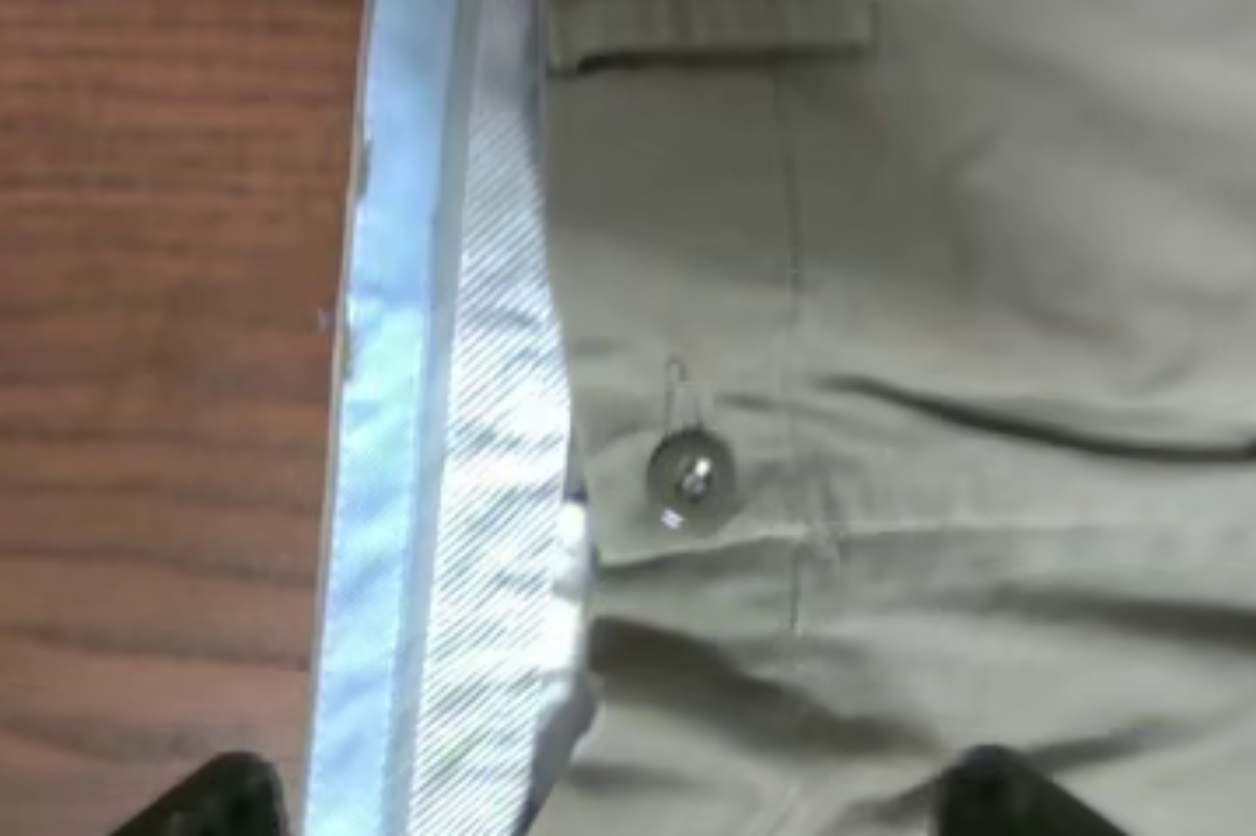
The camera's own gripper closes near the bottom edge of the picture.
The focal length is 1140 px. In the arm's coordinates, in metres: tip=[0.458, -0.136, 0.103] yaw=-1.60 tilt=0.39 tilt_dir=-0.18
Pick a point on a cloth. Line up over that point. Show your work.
Cloth: at (1138, 162)
Spot straight below the gripper: (573, 552)
Gap right in the image ≈ 0.099 m
Gap up in the image ≈ 0.070 m
Image right, in the arm's axes = (cos(yaw), sin(yaw)) = (cos(-1.60), sin(-1.60)) = (-0.029, -1.000)
Image up, in the arm's axes = (-sin(yaw), cos(yaw)) = (1.000, -0.029)
Move = gap right × image right + gap up × image up = 0.099 × (-0.029, -1.000) + 0.070 × (1.000, -0.029) = (0.067, -0.101) m
Goal = tip + move = (0.458, -0.136) + (0.067, -0.101) = (0.525, -0.237) m
Length of the move = √(0.067² + (-0.101)²) = 0.121 m
Lined up before the move (within 0.02 m)? 0.121 ≥ 0.02, so no
